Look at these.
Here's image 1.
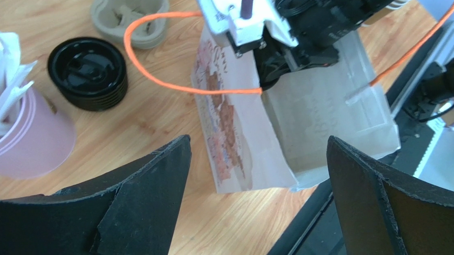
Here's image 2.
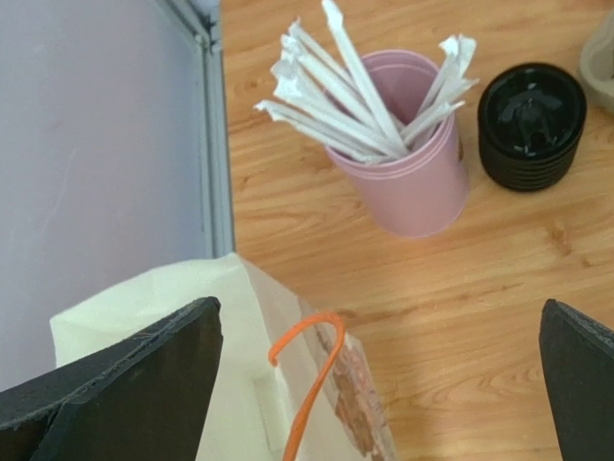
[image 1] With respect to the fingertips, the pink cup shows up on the left side of the frame.
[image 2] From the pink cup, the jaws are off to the left as seen in the photo.
